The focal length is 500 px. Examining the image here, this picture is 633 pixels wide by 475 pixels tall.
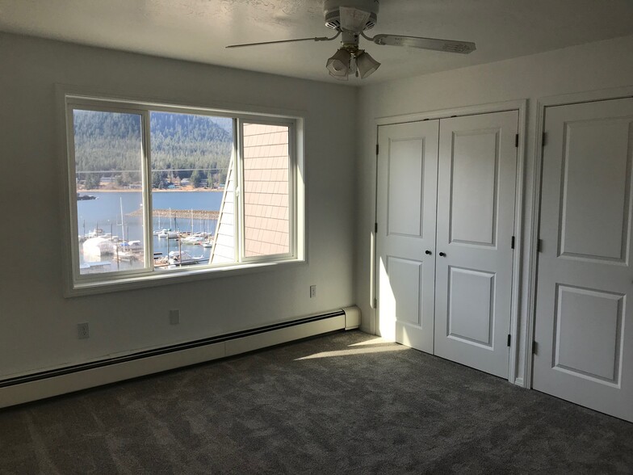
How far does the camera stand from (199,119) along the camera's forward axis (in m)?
4.22

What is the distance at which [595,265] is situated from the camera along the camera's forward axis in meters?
3.36

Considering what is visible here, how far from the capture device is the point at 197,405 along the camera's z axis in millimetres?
3420

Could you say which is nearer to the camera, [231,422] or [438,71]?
[231,422]

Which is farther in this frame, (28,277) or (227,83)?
(227,83)

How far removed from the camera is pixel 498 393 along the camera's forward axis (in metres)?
3.66

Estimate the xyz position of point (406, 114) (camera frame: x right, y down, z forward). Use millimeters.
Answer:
(811, -1109, 4527)

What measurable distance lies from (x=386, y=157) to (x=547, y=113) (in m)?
1.56

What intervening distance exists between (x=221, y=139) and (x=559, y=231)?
2.78 meters

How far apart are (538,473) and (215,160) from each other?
3276mm

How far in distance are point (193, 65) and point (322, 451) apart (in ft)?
9.82

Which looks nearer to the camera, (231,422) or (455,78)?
(231,422)

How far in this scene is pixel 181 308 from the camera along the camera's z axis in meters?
4.08

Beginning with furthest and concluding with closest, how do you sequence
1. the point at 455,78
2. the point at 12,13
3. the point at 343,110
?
the point at 343,110, the point at 455,78, the point at 12,13

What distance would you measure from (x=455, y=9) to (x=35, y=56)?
2664 mm

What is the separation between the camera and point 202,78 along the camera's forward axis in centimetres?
404

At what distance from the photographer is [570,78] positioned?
11.2 ft

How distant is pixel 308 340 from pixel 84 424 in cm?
218

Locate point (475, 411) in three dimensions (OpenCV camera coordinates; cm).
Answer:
(107, 116, 337)

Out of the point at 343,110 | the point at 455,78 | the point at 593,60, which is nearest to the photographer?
the point at 593,60

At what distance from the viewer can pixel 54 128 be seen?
3.40 meters

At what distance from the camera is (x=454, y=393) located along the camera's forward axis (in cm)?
365

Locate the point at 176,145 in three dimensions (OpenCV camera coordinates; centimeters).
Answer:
(-115, -76, 411)
